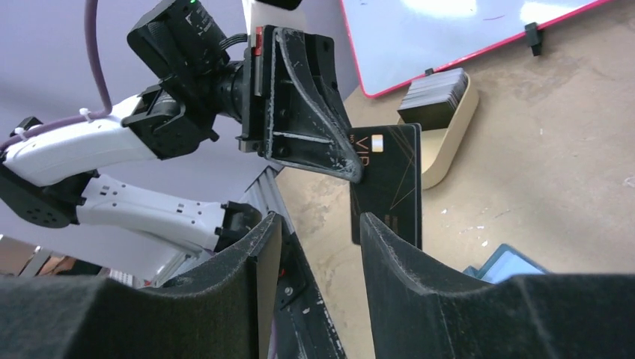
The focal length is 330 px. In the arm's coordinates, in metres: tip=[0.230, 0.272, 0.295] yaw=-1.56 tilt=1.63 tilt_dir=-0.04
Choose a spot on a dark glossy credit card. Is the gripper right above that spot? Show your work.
Dark glossy credit card: at (386, 145)
Spot straight below the gripper: (521, 352)
Offset right in the picture ~ 0.020 m, after correcting for the viewing angle (in raw pixels, the point is left of the landing spot)
Offset up in the picture ~ 0.071 m
Picture right, in the arm's axes = (cos(yaw), sin(yaw)) = (cos(-1.56), sin(-1.56)) = (0.011, -1.000)
Picture up, in the arm's axes = (-sin(yaw), cos(yaw)) = (1.000, 0.011)
Move = offset right * picture right + offset up * picture up = 0.020 * (0.011, -1.000) + 0.071 * (1.000, 0.011) = (0.071, -0.019) m
Goal = tip + move = (0.230, 0.272) + (0.071, -0.019) = (0.301, 0.253) m
Length of the move = sqrt(0.071**2 + (-0.019)**2) = 0.073 m
Lined up (within 0.02 m)? 0.073 >= 0.02, so no
